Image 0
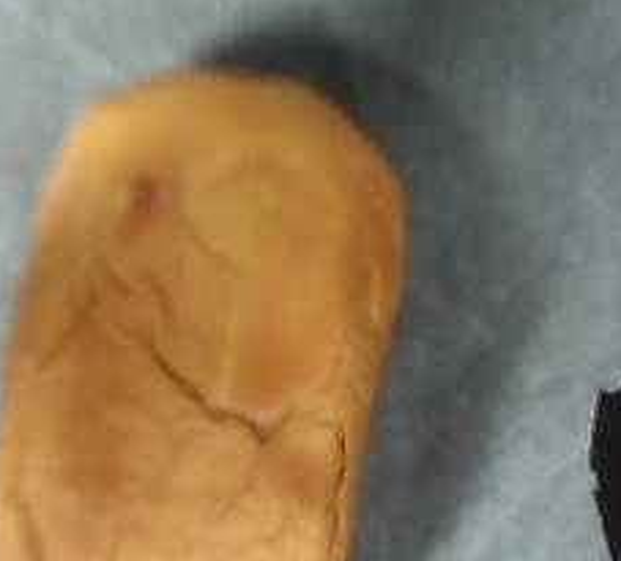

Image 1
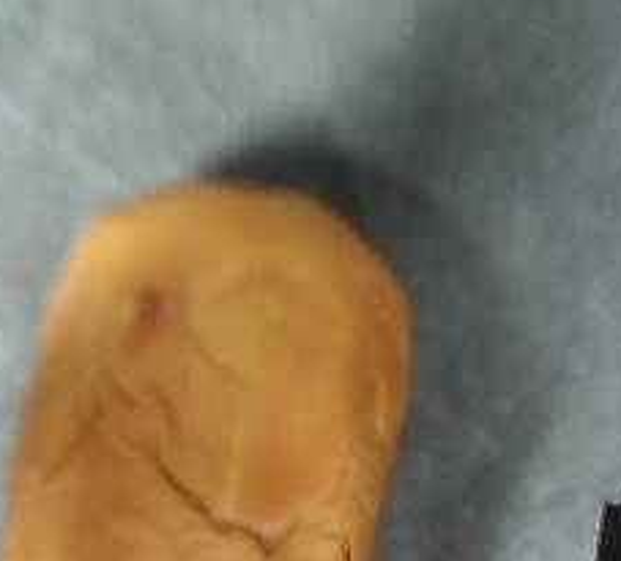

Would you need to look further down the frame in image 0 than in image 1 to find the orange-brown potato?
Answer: no
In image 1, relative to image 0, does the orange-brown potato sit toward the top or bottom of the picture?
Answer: bottom
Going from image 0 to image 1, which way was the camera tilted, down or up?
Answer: up
